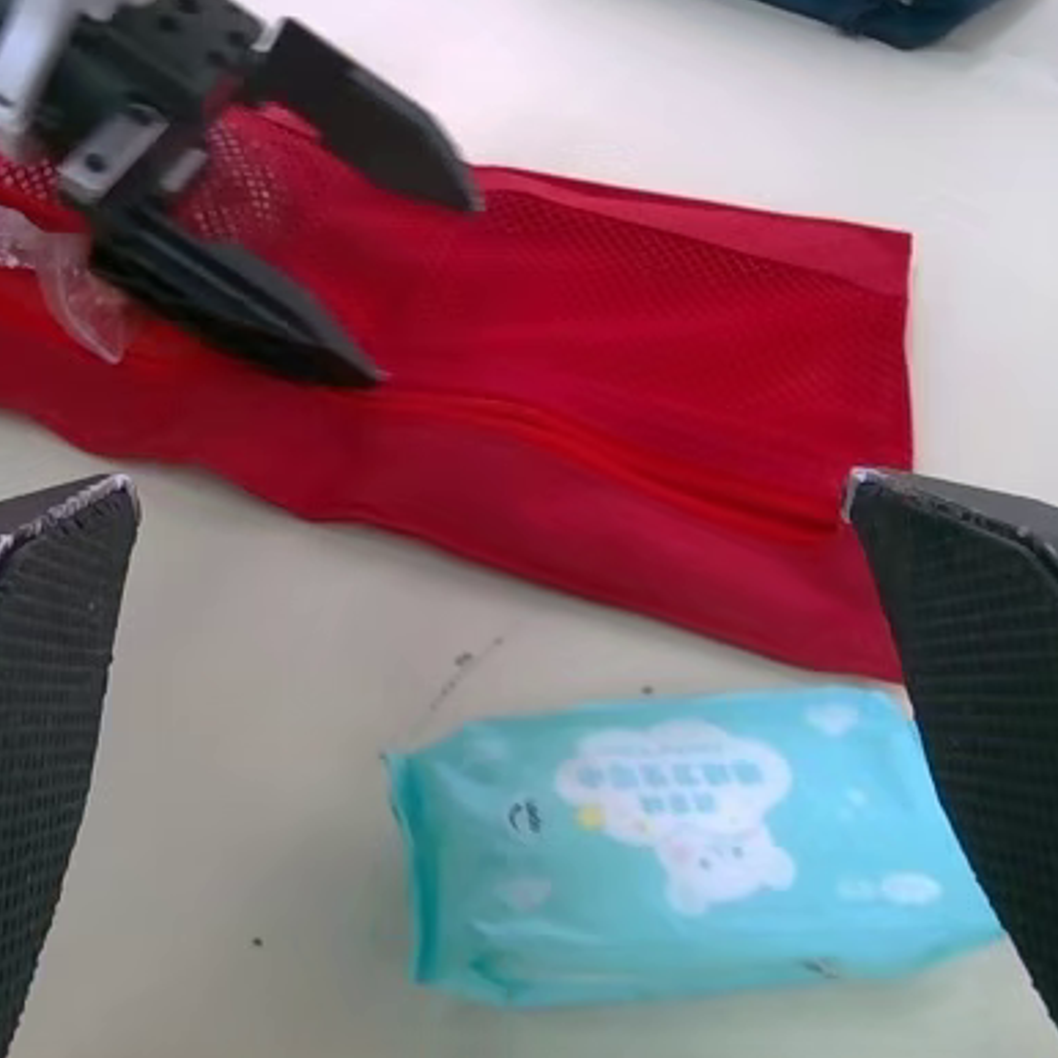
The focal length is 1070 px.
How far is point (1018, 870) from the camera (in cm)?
7.5
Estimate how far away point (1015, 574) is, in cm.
7.5
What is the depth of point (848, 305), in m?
0.32
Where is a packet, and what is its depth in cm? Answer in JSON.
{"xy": [692, 851], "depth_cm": 17.2}
